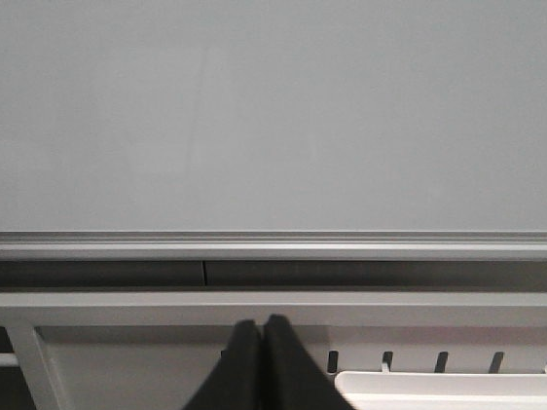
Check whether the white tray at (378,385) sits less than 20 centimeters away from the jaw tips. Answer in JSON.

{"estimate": false}

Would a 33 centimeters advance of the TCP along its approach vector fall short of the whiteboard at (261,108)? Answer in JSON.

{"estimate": false}

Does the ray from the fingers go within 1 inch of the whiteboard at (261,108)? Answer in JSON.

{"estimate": false}

